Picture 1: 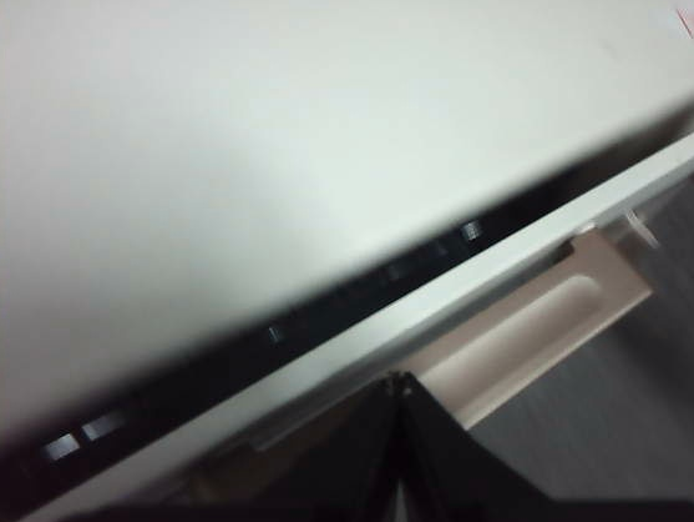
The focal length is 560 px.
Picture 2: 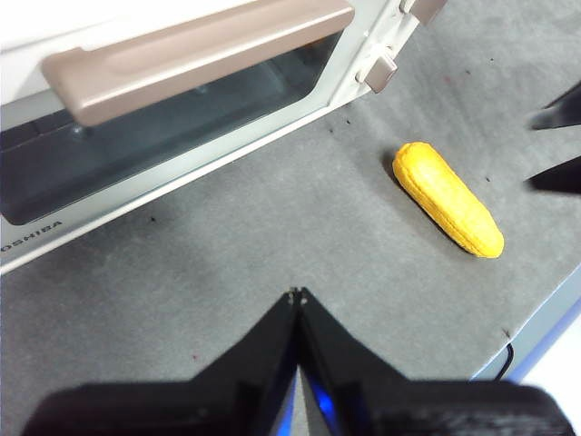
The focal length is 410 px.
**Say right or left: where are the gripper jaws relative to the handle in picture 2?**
Right

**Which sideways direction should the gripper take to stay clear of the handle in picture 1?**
Left

